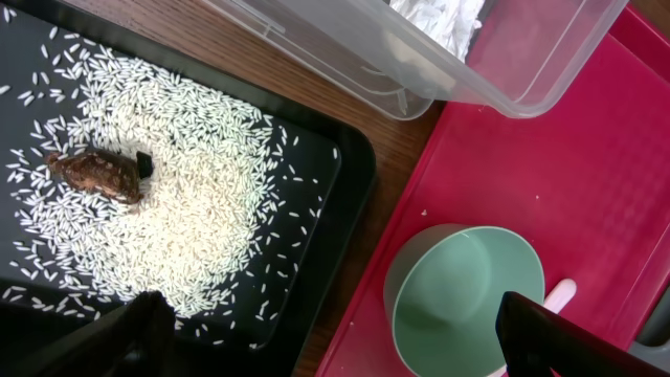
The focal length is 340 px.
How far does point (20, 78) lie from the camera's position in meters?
0.18

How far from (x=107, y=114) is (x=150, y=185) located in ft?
0.15

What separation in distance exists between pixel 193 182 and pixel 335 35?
128 mm

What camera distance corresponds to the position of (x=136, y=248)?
0.699 feet

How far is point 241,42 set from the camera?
0.21 meters

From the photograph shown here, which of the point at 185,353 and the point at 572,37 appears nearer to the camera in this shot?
the point at 572,37

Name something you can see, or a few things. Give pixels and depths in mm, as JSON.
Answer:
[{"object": "black tray", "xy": [345, 179], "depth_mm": 234}, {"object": "green bowl", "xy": [466, 298], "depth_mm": 284}]

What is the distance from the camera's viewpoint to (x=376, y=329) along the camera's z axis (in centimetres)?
27.0

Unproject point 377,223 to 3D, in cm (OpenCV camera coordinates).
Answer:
(3.1, 2.6, 25.6)

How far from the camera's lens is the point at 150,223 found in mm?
212

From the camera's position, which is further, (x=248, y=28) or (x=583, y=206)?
(x=583, y=206)

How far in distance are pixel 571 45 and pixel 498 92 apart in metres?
0.04

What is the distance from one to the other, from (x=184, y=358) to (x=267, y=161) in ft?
0.49

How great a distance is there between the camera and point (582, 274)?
12.44 inches

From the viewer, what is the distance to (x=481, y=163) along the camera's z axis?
0.27 metres

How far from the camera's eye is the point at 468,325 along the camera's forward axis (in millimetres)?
283

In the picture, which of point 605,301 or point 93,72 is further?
point 605,301

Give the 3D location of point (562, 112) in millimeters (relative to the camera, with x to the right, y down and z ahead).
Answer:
(186, -63, 275)
